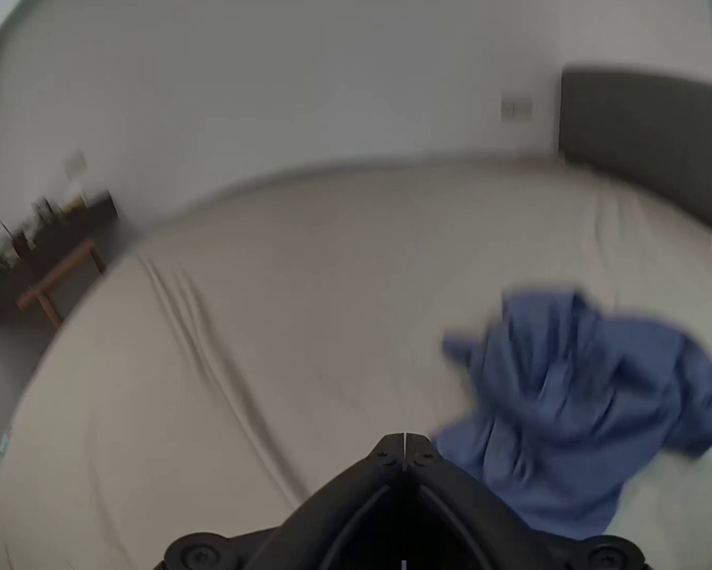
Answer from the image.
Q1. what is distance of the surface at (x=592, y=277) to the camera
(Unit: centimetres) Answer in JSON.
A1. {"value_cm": 38.7}

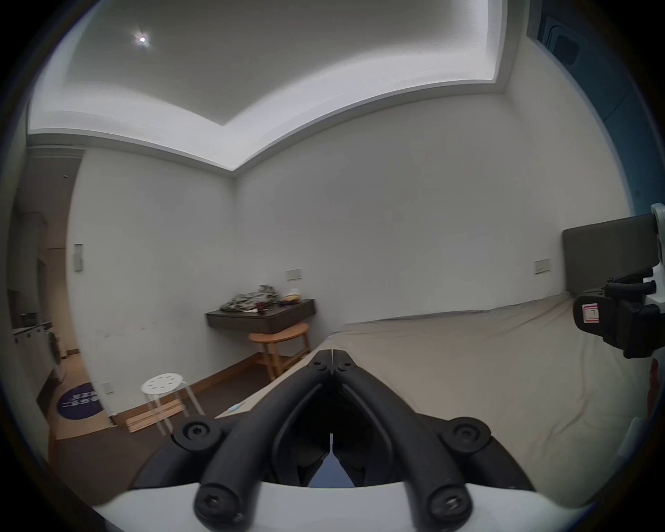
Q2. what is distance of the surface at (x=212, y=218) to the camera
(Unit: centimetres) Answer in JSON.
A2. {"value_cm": 194.2}

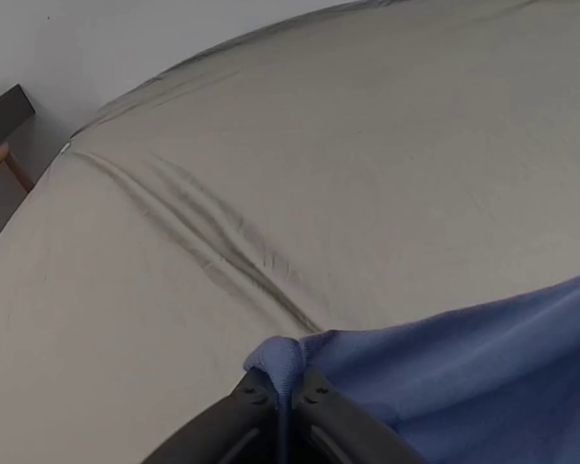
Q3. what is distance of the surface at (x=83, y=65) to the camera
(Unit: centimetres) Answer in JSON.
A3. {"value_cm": 106.8}

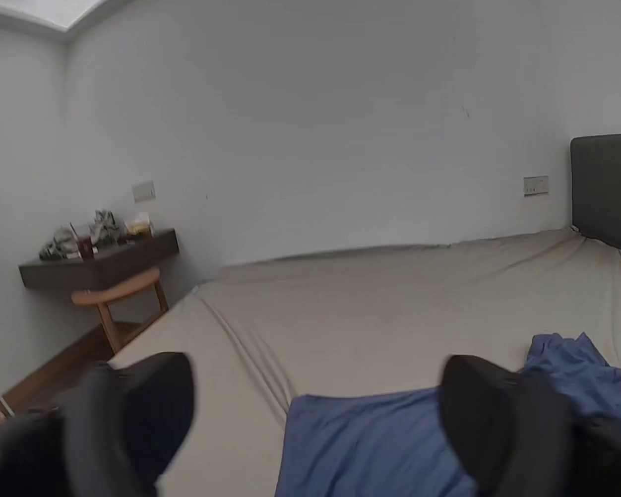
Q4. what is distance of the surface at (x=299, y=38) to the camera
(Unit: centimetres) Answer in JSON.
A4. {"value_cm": 114.9}

